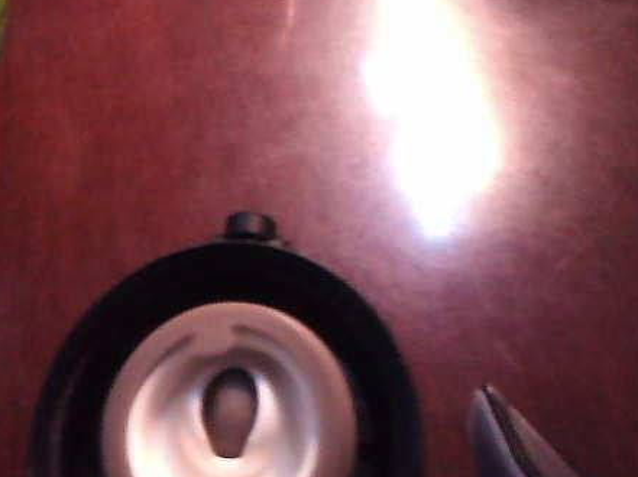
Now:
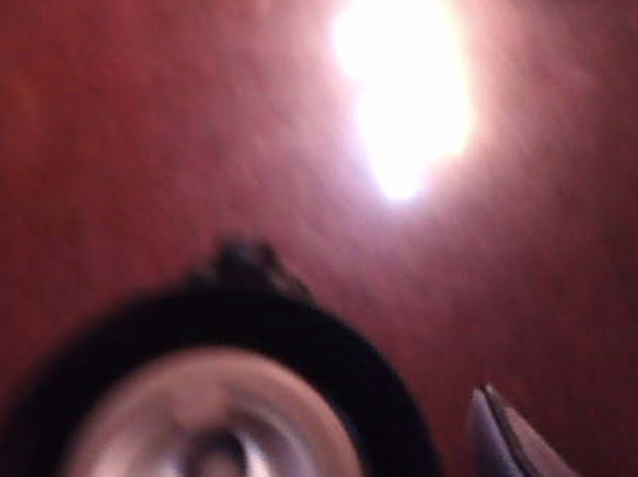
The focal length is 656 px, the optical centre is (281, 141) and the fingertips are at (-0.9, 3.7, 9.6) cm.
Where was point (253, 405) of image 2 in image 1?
[263, 343]
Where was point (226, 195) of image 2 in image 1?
[240, 195]
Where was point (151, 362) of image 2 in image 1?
[176, 315]
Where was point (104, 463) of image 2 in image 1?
[141, 398]
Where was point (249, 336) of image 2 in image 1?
[259, 292]
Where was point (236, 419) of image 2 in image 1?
[248, 355]
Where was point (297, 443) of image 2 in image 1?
[299, 374]
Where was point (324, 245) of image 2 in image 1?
[327, 233]
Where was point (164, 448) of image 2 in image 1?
[189, 381]
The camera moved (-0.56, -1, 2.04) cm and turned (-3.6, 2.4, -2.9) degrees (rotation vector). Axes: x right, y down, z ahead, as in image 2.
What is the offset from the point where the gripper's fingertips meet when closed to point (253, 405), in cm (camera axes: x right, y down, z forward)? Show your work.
Match in image 1: (263, 343)
Lens distortion: small
With the camera's turn undone = (263, 343) rotated by (3.6, -2.4, 2.9) degrees = (227, 297)
Parallax in y = 297 - 405 = -108 px
Pixels from centre = 297 - 141 = 156 px
Depth = (focal length × move down - pixels from centre × move ahead) / parallax = (656 × (-1) - 156 × 2.04) / (-108) = (-656 - 318.24) / (-108) = -974.24 / (-108) = 9.0 cm
Right of the camera = (x - centre x) × depth / focal length = (253 - 281) × 9.0 / 656 = -0.4 cm
Down from the camera = (y - centre y) × depth / focal length = (405 - 141) × 9.0 / 656 = 3.6 cm
From the fingertips = (right, down, depth) - fingertips = (-0.4, 3.6, 9.0) - (-0.9, 3.7, 9.6) = (0.5, -0.1, -0.6) cm
Would the fingertips close on that exact spot? yes
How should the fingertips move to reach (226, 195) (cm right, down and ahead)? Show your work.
Match in image 1: (240, 195)
Lens distortion: small
With the camera's turn undone = (240, 195) rotated by (3.6, -2.4, 2.9) degrees = (211, 151)
Parallax in y = 151 - 195 = -44 px
Pixels from centre = 151 - 141 = 10 px
Depth = (focal length × move down - pixels from centre × move ahead) / parallax = (656 × (-1) - 10 × 2.04) / (-44) = (-656 - 20.4) / (-44) = -676.4 / (-44) = 15.4 cm
Right of the camera = (x - centre x) × depth / focal length = (226 - 281) × 15.4 / 656 = -1.3 cm
Down from the camera = (y - centre y) × depth / focal length = (195 - 141) × 15.4 / 656 = 1.3 cm
From the fingertips = (right, down, depth) - fingertips = (-1.3, 1.3, 15.4) - (-0.9, 3.7, 9.6) = (-0.4, -2.4, 5.8) cm
Would the fingertips close on that exact spot? no
